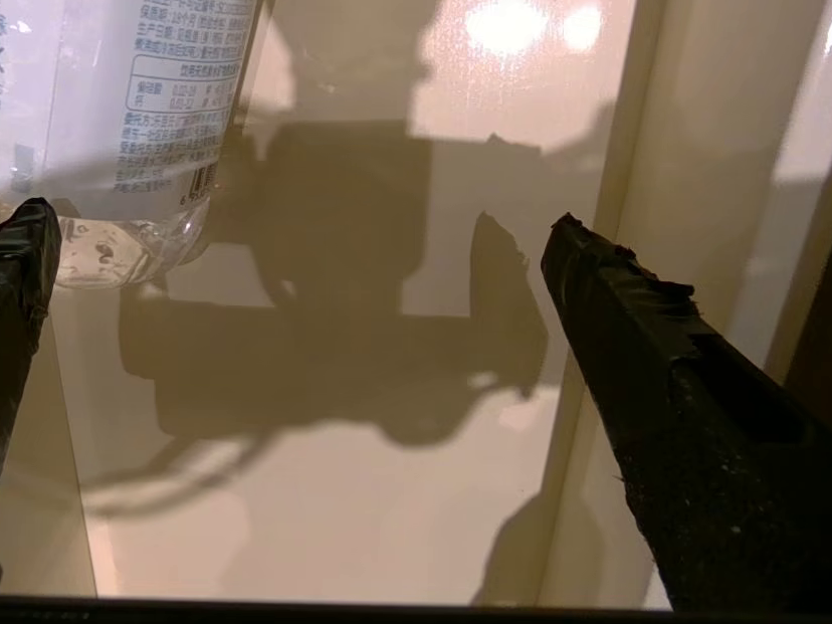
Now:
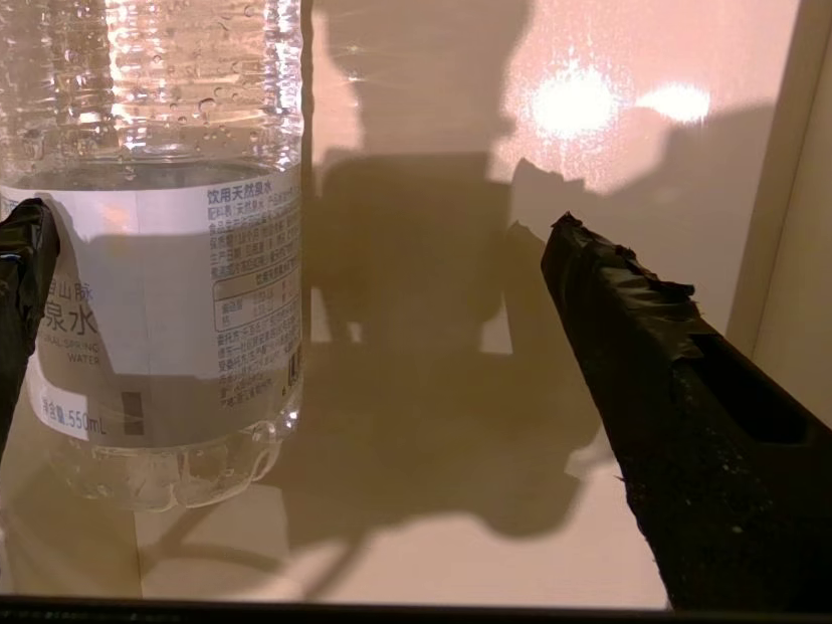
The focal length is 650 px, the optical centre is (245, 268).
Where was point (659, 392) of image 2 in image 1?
on the gripper
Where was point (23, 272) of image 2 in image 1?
on the gripper
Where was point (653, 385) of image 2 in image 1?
on the gripper
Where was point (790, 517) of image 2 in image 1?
on the gripper
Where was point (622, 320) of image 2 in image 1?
on the gripper
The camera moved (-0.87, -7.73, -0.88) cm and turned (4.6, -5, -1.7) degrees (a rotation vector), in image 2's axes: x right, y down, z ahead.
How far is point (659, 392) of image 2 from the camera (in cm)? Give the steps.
Same point in image 1: it moves with the camera, so can't triangulate
Depth ≈ 8.8 cm
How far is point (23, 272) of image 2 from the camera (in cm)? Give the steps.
Same point in image 1: it moves with the camera, so can't triangulate
Depth ≈ 10.8 cm
